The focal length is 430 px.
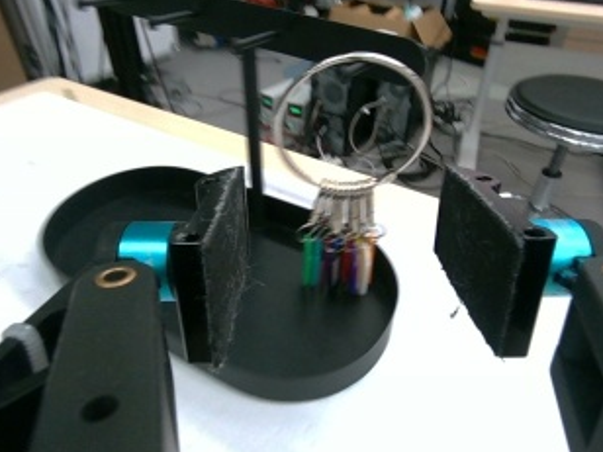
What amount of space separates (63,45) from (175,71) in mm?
1339

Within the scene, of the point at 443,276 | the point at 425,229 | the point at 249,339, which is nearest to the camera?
the point at 249,339

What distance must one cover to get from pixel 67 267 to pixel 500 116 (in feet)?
6.75

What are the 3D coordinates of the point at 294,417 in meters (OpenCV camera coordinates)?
(-0.004, 0.116, 0.258)

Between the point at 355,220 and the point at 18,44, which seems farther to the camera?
the point at 18,44

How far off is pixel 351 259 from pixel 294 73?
7.487 ft

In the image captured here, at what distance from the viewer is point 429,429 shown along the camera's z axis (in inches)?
9.94

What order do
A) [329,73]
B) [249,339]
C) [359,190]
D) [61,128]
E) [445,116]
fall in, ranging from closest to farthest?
[359,190] < [249,339] < [61,128] < [329,73] < [445,116]

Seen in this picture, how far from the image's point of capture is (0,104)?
61.0cm

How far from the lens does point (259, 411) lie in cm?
26.0

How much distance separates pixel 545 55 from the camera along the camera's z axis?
5.047 ft

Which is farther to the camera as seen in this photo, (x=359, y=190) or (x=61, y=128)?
(x=61, y=128)

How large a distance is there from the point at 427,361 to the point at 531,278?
229 millimetres

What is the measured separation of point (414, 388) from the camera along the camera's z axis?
0.27 meters

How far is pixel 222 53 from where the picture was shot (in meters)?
2.67

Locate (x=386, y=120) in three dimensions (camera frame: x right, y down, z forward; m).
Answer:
(0.353, -0.438, 1.752)

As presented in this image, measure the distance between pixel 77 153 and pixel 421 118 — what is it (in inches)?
64.72

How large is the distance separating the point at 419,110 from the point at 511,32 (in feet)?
1.45

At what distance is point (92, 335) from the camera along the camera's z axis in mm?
61

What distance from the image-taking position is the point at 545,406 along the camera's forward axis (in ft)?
0.86

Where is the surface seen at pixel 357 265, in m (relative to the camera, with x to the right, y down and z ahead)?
(0.039, 0.027, 0.299)

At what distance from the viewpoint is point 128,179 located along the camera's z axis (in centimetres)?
40.8

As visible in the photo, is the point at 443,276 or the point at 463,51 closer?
the point at 443,276
